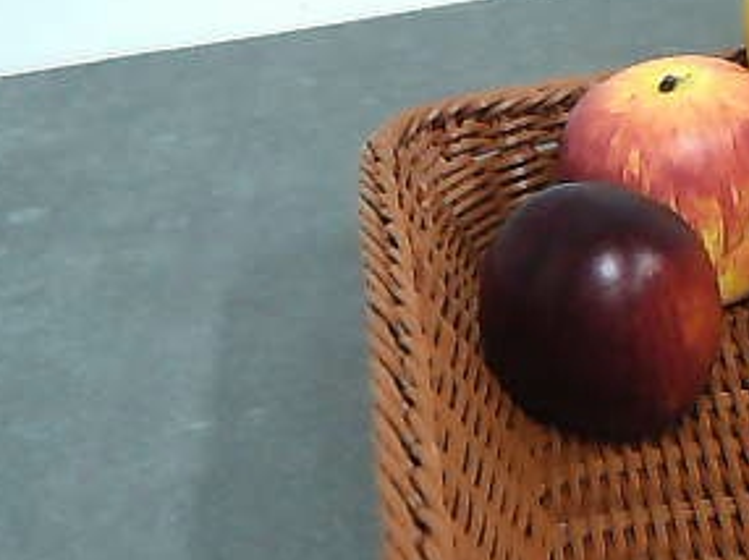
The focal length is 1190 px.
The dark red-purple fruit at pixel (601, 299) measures 6 cm across.
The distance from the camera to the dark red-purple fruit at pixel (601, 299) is 30 cm.
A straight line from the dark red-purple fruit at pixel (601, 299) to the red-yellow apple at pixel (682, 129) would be 6 cm long.
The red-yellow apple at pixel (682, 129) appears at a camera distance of 33 cm.
